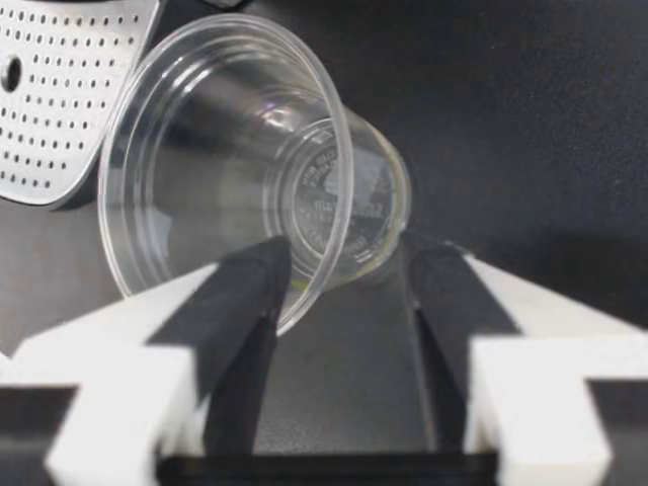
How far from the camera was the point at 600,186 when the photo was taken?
184 millimetres

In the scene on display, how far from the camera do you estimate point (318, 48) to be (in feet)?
0.79

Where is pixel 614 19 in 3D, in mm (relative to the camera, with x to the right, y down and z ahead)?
(83, -66, 183)

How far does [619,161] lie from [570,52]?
36mm

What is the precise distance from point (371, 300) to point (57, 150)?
0.16 meters

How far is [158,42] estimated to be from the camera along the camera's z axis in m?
0.25

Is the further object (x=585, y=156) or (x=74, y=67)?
(x=74, y=67)

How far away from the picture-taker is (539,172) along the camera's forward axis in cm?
19.4

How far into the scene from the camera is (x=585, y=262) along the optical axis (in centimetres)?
18.5

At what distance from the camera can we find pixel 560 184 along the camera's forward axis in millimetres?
190

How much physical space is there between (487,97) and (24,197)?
21.2cm

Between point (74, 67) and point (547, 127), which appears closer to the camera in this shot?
point (547, 127)

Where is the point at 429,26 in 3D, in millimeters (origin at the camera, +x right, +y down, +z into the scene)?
(36, -75, 214)

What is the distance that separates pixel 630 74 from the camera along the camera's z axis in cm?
18.0

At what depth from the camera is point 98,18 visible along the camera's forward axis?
26.8cm

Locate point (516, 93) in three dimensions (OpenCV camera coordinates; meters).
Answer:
(0.060, -0.049, 0.198)

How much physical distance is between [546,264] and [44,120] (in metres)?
0.22

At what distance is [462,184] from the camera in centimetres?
20.7

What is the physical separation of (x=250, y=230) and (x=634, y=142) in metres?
0.12

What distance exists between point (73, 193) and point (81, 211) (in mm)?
33
